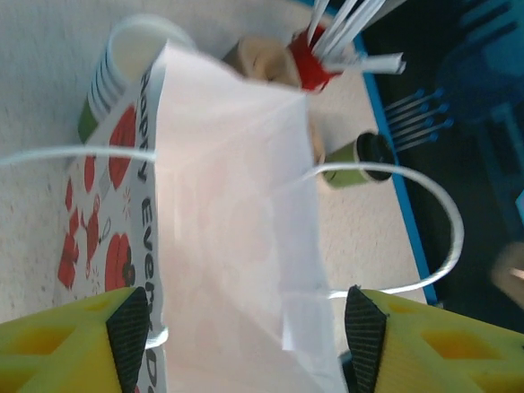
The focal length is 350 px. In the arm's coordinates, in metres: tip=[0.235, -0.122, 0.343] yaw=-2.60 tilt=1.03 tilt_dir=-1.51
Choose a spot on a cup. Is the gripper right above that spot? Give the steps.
Cup: pixel (137, 39)
Spot straight below the gripper: (41, 312)
Error right in the image ≈ 0.006 m
Error up in the image ≈ 0.226 m
Image right, in the arm's axes = (cos(yaw), sin(yaw)) = (cos(-2.60), sin(-2.60)) = (-0.857, -0.516)
Image up, in the arm's axes = (-sin(yaw), cos(yaw)) = (0.516, -0.857)
Move = error right * image right + error up * image up = 0.006 * (-0.857, -0.516) + 0.226 * (0.516, -0.857) = (0.111, -0.197) m
Goal = tip + move = (0.235, -0.122) + (0.111, -0.197) = (0.346, -0.319) m
Distance to move = sqrt(0.111^2 + (-0.197)^2) = 0.226 m
Lined up (within 0.02 m)? 0.226 >= 0.02, so no
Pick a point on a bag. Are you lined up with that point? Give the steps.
Bag: pixel (215, 154)
Spot straight below the gripper: (41, 312)
Error right in the image ≈ 0.097 m
Error up in the image ≈ 0.142 m
Image right, in the arm's axes = (cos(yaw), sin(yaw)) = (cos(-2.60), sin(-2.60)) = (-0.857, -0.516)
Image up, in the arm's axes = (-sin(yaw), cos(yaw)) = (0.516, -0.857)
Move = error right * image right + error up * image up = 0.097 * (-0.857, -0.516) + 0.142 * (0.516, -0.857) = (-0.010, -0.172) m
Goal = tip + move = (0.235, -0.122) + (-0.010, -0.172) = (0.225, -0.294) m
Distance to move = sqrt((-0.010)^2 + (-0.172)^2) = 0.172 m
Lined up (within 0.02 m)? 0.172 >= 0.02, so no
